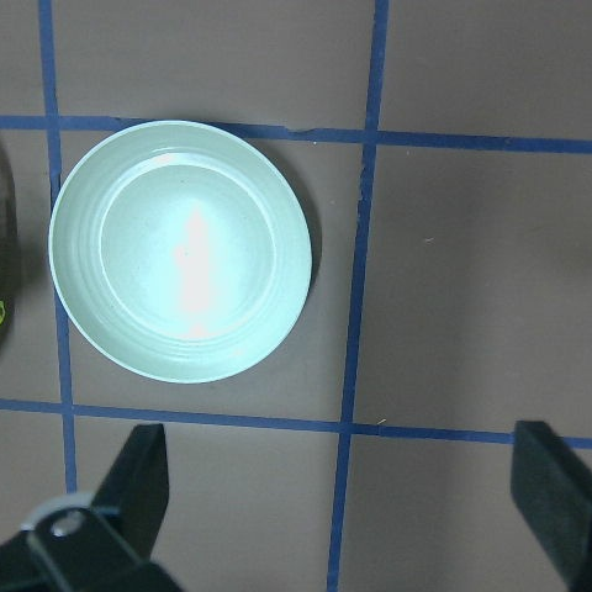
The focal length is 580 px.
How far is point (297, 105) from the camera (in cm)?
42.0
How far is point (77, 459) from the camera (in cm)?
50.4
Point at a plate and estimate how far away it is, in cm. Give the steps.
Pixel: (181, 253)
Endpoints: (84, 156), (275, 347)
Size in pixels = sqrt((275 - 84)^2 + (347 - 156)^2) = 270 px
Physical size ≈ 19.7 cm
Distance = focal length * physical size / size in pixels = 580 * 19.7 / 270 = 42.3 cm
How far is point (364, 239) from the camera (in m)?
0.443
